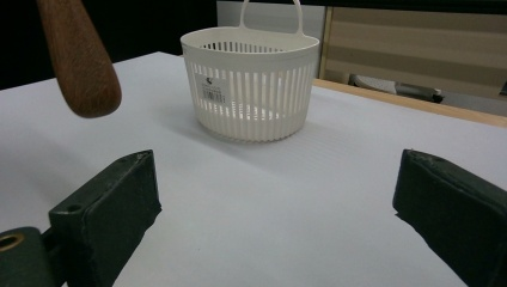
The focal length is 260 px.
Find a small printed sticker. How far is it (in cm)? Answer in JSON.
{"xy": [212, 86], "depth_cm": 26.9}
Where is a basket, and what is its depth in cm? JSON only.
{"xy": [250, 66], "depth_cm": 24.3}
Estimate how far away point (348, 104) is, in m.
0.38
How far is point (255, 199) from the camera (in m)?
0.22
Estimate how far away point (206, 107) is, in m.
0.29
